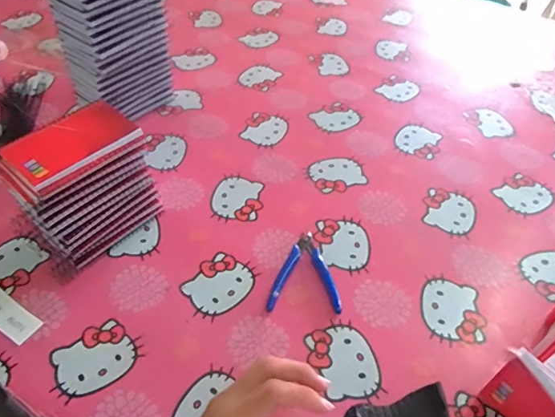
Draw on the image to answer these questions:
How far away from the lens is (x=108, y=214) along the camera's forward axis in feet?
1.809

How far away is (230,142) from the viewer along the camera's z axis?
0.721 meters

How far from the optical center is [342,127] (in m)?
0.749

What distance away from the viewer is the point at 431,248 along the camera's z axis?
0.579m

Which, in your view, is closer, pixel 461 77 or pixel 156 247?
pixel 156 247

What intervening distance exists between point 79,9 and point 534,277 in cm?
68.2

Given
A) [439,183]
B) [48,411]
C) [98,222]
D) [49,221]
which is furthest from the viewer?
[439,183]

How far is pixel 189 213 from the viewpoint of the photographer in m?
0.617

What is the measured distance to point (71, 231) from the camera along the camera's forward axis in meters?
0.523

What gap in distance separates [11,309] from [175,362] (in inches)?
8.09

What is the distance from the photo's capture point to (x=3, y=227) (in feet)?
1.948

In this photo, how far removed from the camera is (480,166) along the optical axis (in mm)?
686

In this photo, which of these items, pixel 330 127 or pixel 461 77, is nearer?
pixel 330 127

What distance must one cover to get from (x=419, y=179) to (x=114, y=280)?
0.446 m

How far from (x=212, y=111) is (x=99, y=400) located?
19.19 inches

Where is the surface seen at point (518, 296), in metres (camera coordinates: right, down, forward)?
(0.293, 0.107, 0.530)

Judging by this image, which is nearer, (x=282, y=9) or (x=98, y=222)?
(x=98, y=222)

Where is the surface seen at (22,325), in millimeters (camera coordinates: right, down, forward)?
(-284, 131, 512)

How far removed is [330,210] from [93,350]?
1.107 feet

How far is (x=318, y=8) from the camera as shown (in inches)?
41.15

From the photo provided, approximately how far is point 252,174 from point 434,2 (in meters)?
0.774

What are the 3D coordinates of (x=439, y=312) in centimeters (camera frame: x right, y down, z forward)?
(19.1, 12.2, 51.7)

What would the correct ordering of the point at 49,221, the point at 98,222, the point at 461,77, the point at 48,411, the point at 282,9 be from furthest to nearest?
1. the point at 282,9
2. the point at 461,77
3. the point at 98,222
4. the point at 49,221
5. the point at 48,411
